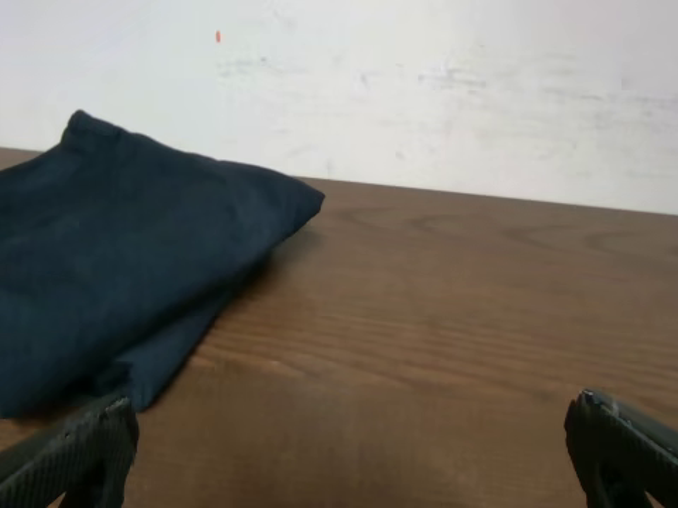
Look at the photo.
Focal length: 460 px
Question: Give me the depth of the surface at (109, 360). Use inches. Return JSON.
Answer: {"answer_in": 10.6}

Question: What's the depth to the surface at (452, 210) (inches)? Return JSON.
Answer: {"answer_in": 22.5}

Question: Camera distance of the surface at (45, 138) (inches)? Return JSON.
Answer: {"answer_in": 24.7}

Question: Along the viewing direction, how far away is the surface at (199, 107) (inches)? Return JSON.
Answer: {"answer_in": 23.1}

Question: How far into the scene is the surface at (211, 206), counting from the camera (inches)? Return JSON.
Answer: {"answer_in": 13.7}

Question: Find the depth of the surface at (280, 208). Use inches. Return JSON.
Answer: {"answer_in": 14.9}

Question: How far is the surface at (177, 387) from where the picture was taken (inches)? Return JSON.
Answer: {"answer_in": 12.1}

Question: Checking: how far is the surface at (280, 208) from the surface at (45, 138) (inches)? Return JSON.
Answer: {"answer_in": 17.5}

